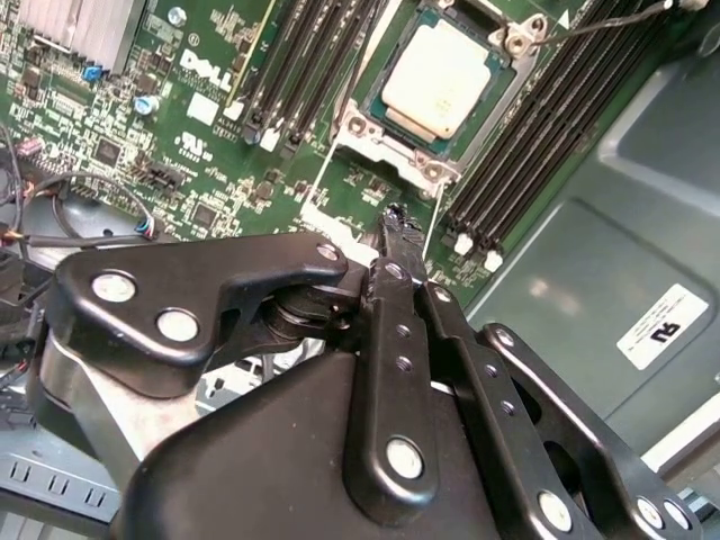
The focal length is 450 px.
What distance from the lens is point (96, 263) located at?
0.238 ft

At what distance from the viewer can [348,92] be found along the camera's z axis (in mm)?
214

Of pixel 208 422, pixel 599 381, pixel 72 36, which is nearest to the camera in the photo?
pixel 208 422

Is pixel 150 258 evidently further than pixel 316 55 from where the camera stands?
No

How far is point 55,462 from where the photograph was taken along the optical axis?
0.717ft

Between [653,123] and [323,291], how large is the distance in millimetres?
195

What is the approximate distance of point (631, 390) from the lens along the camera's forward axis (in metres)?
0.15

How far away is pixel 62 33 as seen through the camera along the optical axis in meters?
0.20

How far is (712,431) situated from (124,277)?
0.15 metres

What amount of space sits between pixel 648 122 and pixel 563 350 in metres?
0.12

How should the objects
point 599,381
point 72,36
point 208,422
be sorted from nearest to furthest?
1. point 208,422
2. point 599,381
3. point 72,36

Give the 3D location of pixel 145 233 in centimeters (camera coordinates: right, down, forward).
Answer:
(-11.2, -1.8, 23.4)

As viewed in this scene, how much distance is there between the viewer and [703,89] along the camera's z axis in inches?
7.56

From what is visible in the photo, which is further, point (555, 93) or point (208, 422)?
point (555, 93)

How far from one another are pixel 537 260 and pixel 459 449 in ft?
0.59

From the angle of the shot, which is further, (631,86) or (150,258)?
(631,86)

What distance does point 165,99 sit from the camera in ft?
0.73

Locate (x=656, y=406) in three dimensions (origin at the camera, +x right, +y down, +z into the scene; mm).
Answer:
(94, 44, 139)

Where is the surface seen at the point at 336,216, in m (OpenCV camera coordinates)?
(-0.012, -0.029, 0.250)

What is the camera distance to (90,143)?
0.757ft

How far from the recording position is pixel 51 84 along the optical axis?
21.8cm

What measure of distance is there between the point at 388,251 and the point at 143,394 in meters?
0.09

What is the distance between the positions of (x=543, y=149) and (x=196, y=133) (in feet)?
0.59
